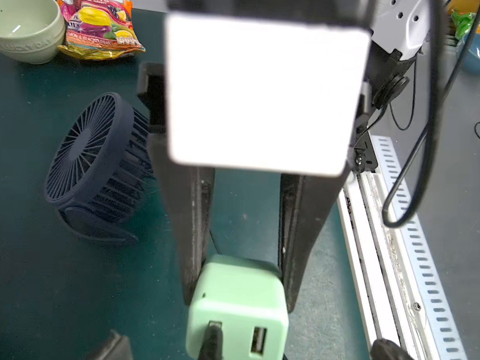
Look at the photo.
1. For an observer opposite the camera and looking at it, does the dark blue fan appear to the right of the plug?
Yes
2. In a coordinate system for this image where y increases upward, would the plug get a higher y value than the dark blue fan?
No
3. To bring the dark blue fan into the middle of the view after focusing on the plug, should I tell the operator to pan right or left?
Left
4. In a depth image where larger numbers mean farther from the camera, which would have the smaller value, the plug or the dark blue fan?
The plug
5. If a flash went off at the camera, which object would its light reach first, the plug or the dark blue fan?
The plug
